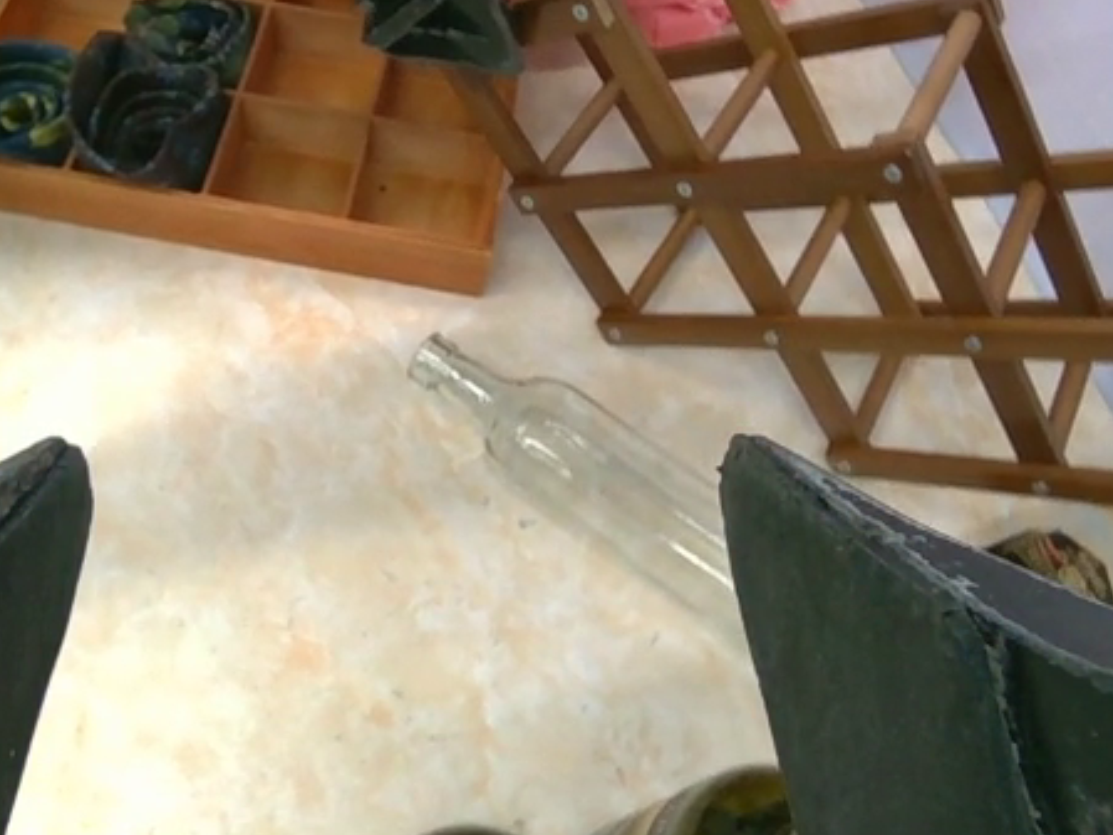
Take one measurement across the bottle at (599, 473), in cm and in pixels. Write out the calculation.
Real size ≈ 6.7 cm
Opposite edges: (563, 523), (632, 429)
Size in the image = sqrt((632 - 563)^2 + (523 - 429)^2) = 117 px
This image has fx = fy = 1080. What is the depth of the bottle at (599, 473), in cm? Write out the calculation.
Distance from the camera = focal length * real size / size in the image = 1080 * 6.7 / 117 = 61.8 cm
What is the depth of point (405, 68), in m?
0.75
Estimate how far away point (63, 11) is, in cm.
72.5
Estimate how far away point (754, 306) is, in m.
0.57
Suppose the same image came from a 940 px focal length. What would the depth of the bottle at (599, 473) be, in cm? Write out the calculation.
Distance from the camera = focal length * real size / size in the image = 940 * 6.7 / 117 = 53.8 cm
